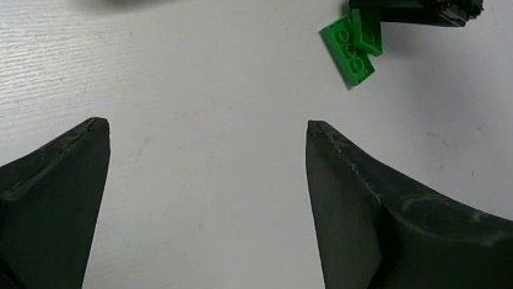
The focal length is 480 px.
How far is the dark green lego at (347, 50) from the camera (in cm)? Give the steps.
Physical size: about 6.4 cm
Endpoints: (333, 23), (363, 82)
Size in the image = sqrt((363 - 333)^2 + (82 - 23)^2) = 66 px
Distance from the camera = focal length * physical size / size in the image = 480 * 6.4 / 66 = 46.5 cm
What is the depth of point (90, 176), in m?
0.129
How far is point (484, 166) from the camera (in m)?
0.550
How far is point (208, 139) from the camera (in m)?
0.390
